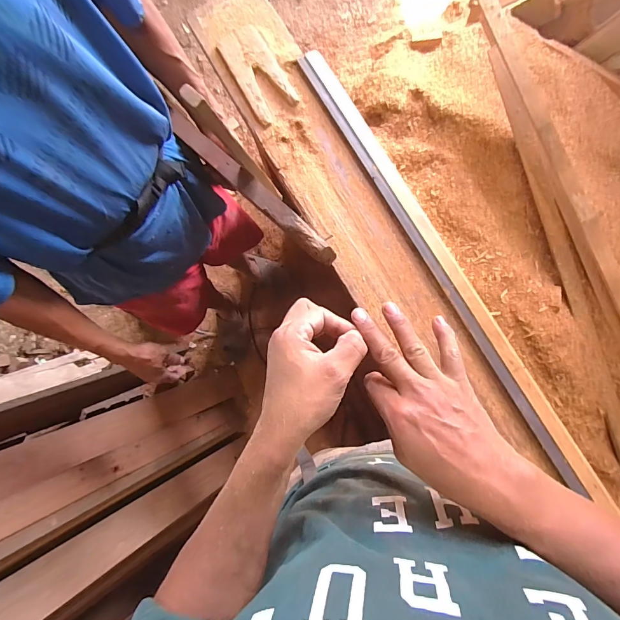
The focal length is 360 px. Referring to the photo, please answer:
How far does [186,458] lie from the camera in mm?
1082

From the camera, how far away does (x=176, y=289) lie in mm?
879

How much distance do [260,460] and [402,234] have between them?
24.58 inches

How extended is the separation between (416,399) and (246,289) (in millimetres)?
1256

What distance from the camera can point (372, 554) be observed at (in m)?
0.272

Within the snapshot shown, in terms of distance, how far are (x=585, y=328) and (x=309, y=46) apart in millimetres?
1638

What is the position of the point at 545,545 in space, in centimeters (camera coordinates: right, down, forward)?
(18.6, 18.6, 26.5)

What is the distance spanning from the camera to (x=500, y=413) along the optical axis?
0.689 metres

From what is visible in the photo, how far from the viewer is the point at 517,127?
829mm

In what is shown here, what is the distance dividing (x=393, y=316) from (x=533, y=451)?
0.548 metres

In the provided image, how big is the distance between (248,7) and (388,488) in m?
1.150

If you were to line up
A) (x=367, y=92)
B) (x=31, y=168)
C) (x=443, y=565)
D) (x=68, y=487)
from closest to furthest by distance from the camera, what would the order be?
(x=443, y=565) < (x=31, y=168) < (x=68, y=487) < (x=367, y=92)

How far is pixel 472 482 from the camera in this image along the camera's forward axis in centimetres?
27.6

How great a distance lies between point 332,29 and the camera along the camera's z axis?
1728 mm

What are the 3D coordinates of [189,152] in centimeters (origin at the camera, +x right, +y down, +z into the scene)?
(-21.6, -28.1, 68.4)

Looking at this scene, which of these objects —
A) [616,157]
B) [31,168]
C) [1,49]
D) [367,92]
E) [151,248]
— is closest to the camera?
[1,49]

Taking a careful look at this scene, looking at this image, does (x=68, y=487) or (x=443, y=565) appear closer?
(x=443, y=565)

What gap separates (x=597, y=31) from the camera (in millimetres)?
1020

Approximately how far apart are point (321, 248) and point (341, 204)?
0.278m

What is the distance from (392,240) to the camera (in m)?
0.797

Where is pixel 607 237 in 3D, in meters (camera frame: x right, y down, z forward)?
(0.666, -0.160, 0.791)

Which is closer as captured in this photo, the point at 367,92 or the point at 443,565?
the point at 443,565

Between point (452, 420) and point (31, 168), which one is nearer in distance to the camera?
point (452, 420)
